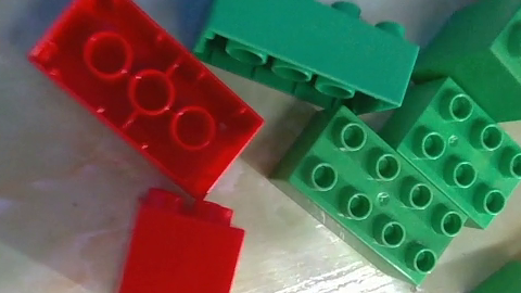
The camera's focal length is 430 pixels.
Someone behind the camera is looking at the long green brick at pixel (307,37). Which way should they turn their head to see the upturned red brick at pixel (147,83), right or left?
left
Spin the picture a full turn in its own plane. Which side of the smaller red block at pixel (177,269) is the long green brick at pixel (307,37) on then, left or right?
right
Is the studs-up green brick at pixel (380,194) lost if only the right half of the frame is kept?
no
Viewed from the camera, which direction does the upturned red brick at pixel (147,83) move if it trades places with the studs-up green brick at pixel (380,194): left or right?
right
